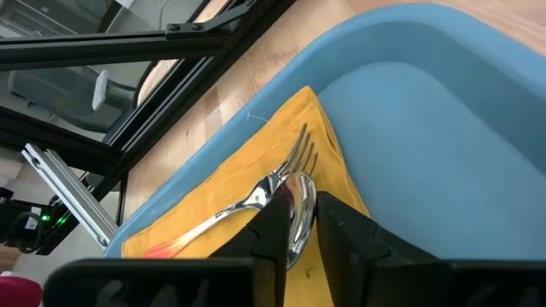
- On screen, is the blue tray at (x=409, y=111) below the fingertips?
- No.
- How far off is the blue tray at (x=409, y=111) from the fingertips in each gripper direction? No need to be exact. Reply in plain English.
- Roughly 5 cm to the right, 3 cm up and 4 cm forward.
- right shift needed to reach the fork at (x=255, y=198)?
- No
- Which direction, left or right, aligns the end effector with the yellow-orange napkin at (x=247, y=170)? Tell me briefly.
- Easy: left.
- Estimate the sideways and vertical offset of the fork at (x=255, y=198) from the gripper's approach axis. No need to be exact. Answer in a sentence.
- The in-plane displacement from the gripper axis to the fork at (x=255, y=198) amounts to 2 cm to the left and 3 cm down.
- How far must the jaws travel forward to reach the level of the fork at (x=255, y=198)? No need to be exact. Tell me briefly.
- Approximately 5 cm.
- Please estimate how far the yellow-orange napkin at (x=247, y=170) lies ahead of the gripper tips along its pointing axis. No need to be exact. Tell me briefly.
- 7 cm along the approach axis.
